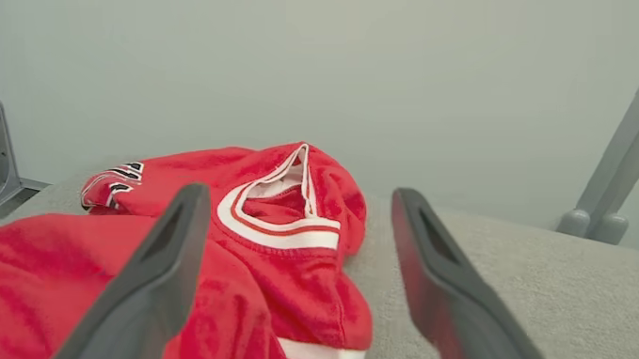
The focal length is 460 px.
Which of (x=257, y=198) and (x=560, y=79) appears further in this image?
(x=560, y=79)

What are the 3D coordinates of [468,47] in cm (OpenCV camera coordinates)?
(18.5, -16.6, 59.1)

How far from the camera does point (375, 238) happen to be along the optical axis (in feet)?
1.149

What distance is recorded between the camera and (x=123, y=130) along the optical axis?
2.298ft

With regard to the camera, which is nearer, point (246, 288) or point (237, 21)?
point (246, 288)

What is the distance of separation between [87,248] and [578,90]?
0.611 meters

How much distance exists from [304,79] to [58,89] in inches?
15.03

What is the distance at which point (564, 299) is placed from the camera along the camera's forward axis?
1.059ft

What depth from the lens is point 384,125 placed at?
65.6 centimetres

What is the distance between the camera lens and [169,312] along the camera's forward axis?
0.257 ft

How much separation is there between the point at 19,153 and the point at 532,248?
0.779 metres

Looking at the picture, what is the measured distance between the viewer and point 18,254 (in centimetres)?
21.2

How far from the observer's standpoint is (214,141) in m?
0.694

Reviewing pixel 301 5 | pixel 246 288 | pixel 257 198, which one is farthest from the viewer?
pixel 301 5

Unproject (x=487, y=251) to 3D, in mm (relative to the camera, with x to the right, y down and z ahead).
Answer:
(127, 55, 359)

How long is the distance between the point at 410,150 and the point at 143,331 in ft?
2.052

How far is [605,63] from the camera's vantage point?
1.924ft

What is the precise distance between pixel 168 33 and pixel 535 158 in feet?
1.753

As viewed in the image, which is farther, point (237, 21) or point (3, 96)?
point (3, 96)

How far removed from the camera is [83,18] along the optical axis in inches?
24.27

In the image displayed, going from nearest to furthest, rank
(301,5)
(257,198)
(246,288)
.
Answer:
(246,288), (257,198), (301,5)

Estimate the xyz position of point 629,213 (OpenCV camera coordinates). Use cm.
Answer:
(44.9, 5.0, 69.5)

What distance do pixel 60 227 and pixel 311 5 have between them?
0.456m
